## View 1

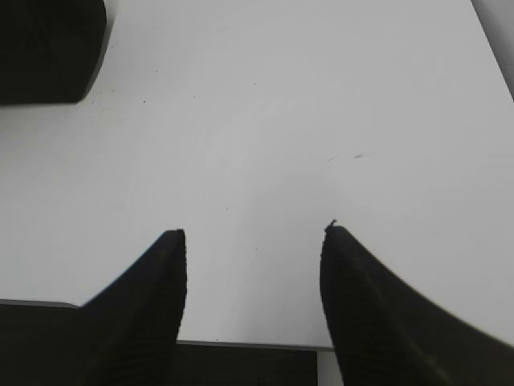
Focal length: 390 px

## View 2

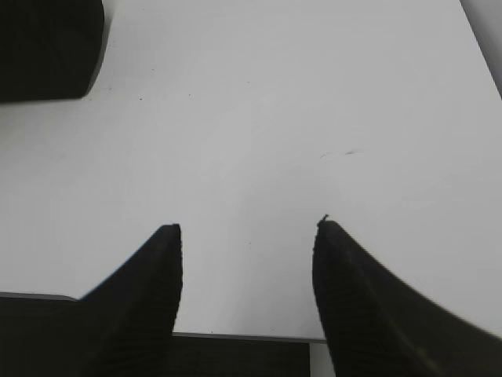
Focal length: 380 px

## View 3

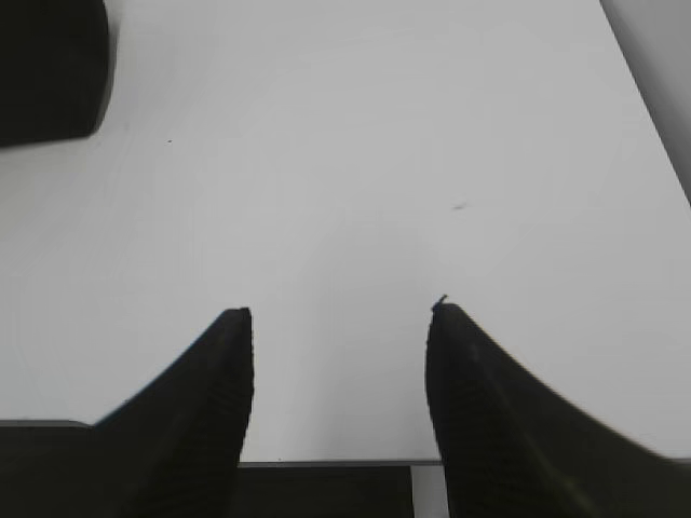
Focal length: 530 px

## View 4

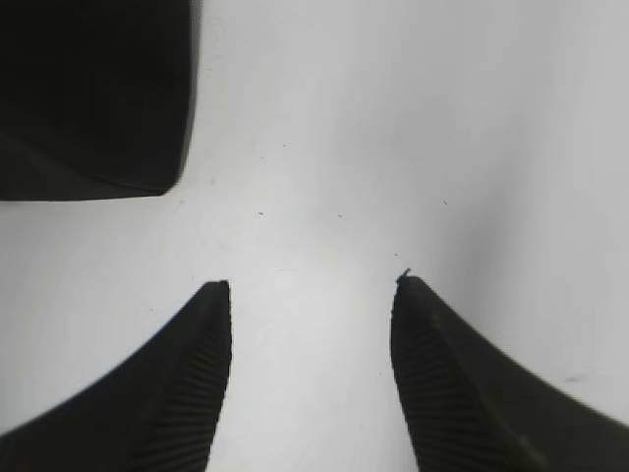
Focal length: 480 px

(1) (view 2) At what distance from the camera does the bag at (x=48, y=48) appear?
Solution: 38.0 cm
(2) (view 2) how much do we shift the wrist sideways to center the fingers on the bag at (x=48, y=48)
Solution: 19.0 cm to the left
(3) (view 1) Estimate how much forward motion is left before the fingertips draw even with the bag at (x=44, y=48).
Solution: 30.0 cm
